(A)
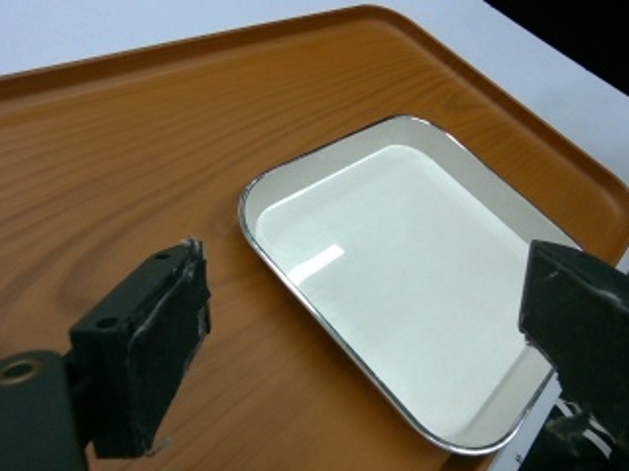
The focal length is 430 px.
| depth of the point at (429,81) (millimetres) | 327 |
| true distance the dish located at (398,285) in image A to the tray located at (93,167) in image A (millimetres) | 157 |
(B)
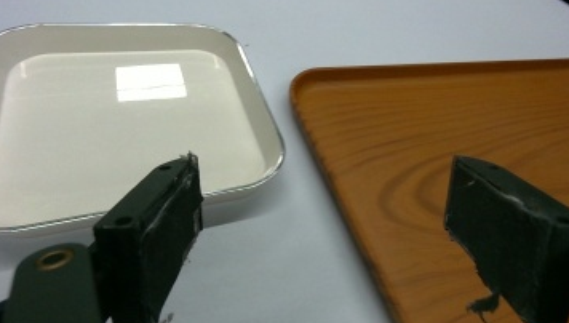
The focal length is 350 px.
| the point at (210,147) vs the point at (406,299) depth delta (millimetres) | 42 |
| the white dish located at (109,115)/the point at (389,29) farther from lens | point at (389,29) |
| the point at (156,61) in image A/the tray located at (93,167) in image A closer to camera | tray located at (93,167) in image A |
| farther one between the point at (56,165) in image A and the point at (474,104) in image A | point at (474,104) in image A |
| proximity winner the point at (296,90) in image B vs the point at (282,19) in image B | point at (296,90) in image B |
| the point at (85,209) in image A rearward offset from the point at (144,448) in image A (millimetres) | 121 |
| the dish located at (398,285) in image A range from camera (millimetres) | 211 |
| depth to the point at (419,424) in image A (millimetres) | 158 |
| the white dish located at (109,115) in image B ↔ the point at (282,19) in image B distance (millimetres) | 186 |
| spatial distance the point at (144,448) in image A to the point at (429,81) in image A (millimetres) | 321 |
